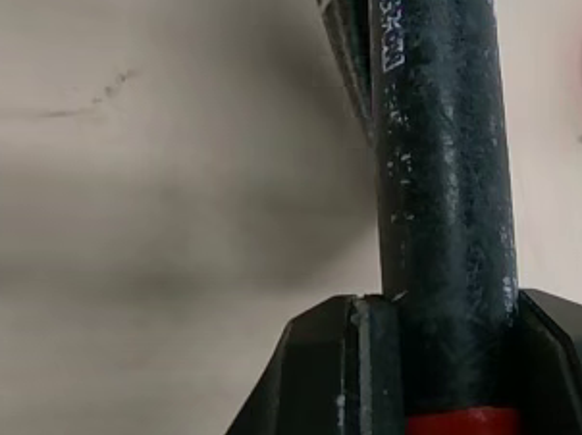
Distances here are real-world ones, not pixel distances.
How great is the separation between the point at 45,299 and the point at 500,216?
0.12 m

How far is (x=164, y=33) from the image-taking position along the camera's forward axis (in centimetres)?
22.0

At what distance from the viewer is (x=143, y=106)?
210 mm

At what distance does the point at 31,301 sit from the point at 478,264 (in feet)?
0.40

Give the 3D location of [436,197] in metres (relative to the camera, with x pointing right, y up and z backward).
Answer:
(0.018, 0.002, -0.093)

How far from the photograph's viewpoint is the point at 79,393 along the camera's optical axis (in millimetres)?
182

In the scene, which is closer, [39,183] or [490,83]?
[490,83]

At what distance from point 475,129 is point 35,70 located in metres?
0.13

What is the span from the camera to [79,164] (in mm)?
195

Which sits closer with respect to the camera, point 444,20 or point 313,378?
point 313,378

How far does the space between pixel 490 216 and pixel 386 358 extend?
26 millimetres

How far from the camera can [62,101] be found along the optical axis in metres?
0.20

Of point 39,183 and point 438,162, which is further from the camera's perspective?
point 39,183

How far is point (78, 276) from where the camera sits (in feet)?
0.62

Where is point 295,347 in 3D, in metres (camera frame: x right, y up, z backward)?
(0.001, -0.013, -0.077)

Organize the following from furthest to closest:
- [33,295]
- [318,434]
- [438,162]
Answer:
[33,295] → [438,162] → [318,434]

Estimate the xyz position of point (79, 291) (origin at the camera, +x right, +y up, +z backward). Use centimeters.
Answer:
(-5.0, -1.8, -18.7)

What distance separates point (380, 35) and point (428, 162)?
21mm

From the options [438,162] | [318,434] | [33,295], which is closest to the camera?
[318,434]

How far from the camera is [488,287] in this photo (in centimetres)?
8.8

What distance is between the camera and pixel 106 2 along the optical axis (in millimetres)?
210

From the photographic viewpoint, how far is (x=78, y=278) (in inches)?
7.39

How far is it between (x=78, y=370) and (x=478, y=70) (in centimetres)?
12.5
